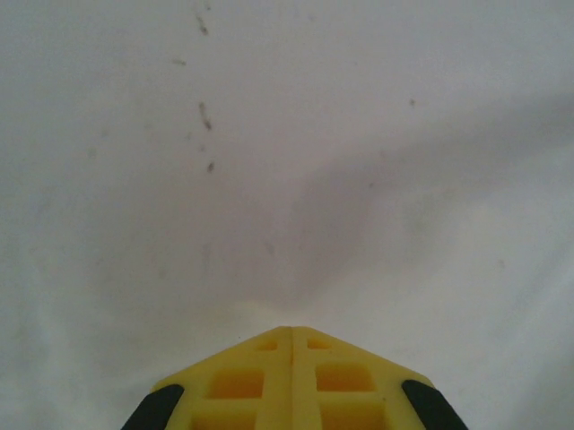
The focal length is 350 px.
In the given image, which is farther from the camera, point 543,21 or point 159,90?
point 543,21

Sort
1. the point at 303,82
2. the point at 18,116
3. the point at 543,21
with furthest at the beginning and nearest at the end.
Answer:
the point at 543,21 → the point at 303,82 → the point at 18,116

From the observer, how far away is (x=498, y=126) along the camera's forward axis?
0.152 metres

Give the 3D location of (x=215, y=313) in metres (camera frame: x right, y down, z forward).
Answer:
(-0.025, 0.035, 0.123)

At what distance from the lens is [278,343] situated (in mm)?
81

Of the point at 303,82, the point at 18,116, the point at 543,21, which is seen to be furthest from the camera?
the point at 543,21

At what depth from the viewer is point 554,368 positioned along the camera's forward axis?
6.86 inches

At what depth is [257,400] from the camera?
0.193 feet

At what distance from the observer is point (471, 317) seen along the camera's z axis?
0.512 ft

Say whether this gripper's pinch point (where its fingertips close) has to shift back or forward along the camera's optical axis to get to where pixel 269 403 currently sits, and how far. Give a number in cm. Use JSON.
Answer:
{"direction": "back", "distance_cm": 3.5}

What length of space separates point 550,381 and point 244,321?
16.1 centimetres

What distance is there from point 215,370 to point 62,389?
7.5 centimetres

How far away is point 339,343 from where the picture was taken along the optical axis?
0.264 feet

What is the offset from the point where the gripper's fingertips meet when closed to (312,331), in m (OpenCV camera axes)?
(0.005, -0.006, -0.006)

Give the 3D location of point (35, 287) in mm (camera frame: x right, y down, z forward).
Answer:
(-77, 22, 106)

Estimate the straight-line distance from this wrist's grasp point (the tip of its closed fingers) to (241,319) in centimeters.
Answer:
3.7

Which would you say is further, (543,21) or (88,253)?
(543,21)

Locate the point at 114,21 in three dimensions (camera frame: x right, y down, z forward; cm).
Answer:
(-5.3, -5.9, 10.6)

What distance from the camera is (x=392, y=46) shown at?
0.438ft

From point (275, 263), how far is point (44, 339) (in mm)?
77

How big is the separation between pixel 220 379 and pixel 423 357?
112 mm

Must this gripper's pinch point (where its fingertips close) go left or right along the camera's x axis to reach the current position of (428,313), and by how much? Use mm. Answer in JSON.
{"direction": "right", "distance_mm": 58}

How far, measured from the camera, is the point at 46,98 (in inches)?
4.05

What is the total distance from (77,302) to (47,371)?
2.3cm

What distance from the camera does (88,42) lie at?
10.5cm

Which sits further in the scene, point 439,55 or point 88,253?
point 439,55

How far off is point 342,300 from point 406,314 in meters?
0.031
